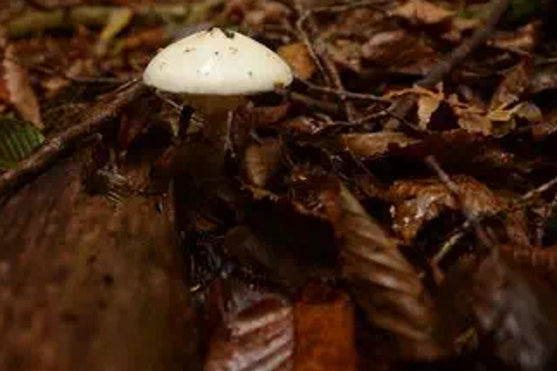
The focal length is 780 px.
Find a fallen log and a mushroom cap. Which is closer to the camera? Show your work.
Fallen log: at (62, 290), depth ≈ 25.3 cm
Mushroom cap: at (218, 66), depth ≈ 29.3 cm
Comparison: 25.3 < 29.3
Closer: fallen log
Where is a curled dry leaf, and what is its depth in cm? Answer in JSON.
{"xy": [383, 280], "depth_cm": 26.2}
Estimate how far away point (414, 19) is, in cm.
43.6
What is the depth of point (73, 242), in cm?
27.3
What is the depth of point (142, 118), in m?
0.34
